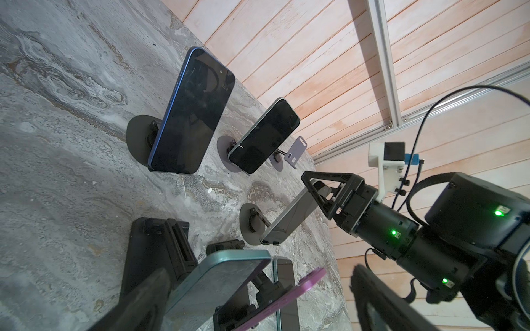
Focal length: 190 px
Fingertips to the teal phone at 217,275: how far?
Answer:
Around 5.2 centimeters, I'd say.
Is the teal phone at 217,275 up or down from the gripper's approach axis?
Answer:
It's down in the gripper's frame.
